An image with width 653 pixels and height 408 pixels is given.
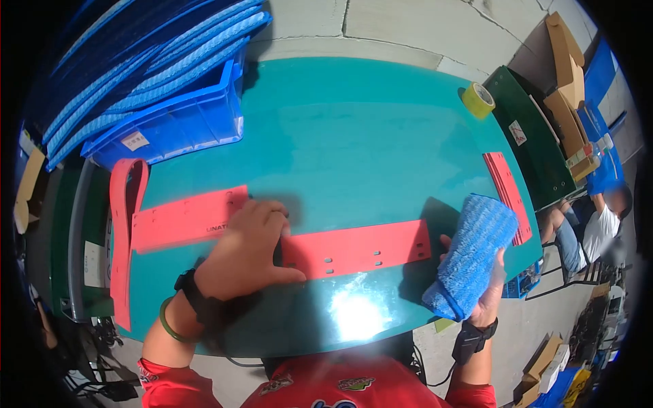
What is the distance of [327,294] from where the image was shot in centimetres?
26.8

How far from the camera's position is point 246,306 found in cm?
24.6

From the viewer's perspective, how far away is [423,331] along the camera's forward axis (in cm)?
92.3

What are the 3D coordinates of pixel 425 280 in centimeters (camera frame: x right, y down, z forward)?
(14.5, 11.6, 28.7)

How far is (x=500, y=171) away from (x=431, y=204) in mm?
235

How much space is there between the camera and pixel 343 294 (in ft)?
0.886

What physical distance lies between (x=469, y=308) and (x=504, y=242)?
9.2cm

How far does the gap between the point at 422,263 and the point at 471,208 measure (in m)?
0.116

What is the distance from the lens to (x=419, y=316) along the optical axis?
26.9 centimetres

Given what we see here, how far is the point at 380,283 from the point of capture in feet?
0.913

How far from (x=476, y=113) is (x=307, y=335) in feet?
2.171

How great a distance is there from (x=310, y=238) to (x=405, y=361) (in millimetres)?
402

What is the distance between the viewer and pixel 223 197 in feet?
0.866

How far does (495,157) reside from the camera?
371mm

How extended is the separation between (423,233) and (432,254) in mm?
39

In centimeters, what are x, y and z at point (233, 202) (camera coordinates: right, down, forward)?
(-13.6, -0.4, 26.6)

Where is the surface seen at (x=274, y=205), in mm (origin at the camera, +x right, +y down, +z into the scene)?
(-74, -1, 259)

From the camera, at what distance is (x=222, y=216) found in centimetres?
25.7
